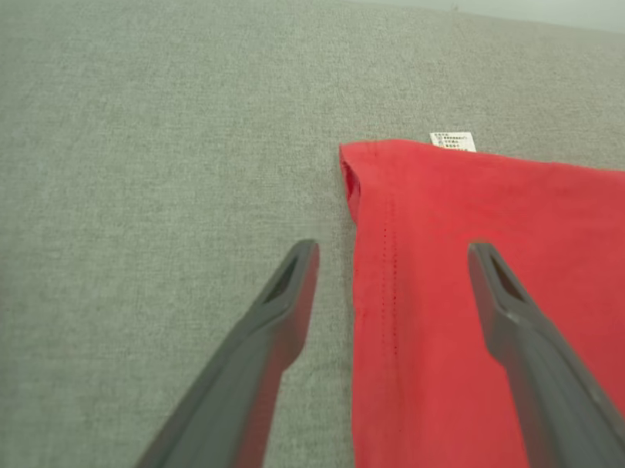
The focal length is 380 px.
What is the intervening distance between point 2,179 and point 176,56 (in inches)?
4.28

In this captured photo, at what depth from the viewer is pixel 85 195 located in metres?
0.186

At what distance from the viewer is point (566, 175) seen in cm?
18.8

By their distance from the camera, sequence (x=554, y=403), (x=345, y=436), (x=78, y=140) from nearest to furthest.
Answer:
(x=554, y=403) → (x=345, y=436) → (x=78, y=140)

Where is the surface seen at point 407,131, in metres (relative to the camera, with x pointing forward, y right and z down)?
(0.206, 0.054, -0.059)

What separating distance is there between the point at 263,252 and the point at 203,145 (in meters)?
0.067

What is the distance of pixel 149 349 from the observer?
15.5 centimetres

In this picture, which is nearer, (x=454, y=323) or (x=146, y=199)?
(x=454, y=323)

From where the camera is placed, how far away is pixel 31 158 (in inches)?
7.74

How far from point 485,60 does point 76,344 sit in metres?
0.282

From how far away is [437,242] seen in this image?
6.78 inches

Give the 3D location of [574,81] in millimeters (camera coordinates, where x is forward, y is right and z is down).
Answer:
(238, 187, -111)

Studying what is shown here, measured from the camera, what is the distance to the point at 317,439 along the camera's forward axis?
14.0cm

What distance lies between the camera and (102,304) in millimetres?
163

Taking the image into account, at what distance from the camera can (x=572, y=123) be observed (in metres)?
0.214

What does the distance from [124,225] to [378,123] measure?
135mm

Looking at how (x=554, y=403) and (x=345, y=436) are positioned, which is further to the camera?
(x=345, y=436)

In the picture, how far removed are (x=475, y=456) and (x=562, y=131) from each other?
196mm

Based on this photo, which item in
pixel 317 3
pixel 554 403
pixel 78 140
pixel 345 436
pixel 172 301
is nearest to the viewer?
pixel 554 403

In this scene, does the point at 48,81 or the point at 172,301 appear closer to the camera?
the point at 172,301

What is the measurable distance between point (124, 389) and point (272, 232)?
3.26 inches

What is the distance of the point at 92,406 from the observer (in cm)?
14.7

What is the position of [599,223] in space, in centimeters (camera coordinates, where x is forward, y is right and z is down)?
(17.9, 15.7, -0.6)
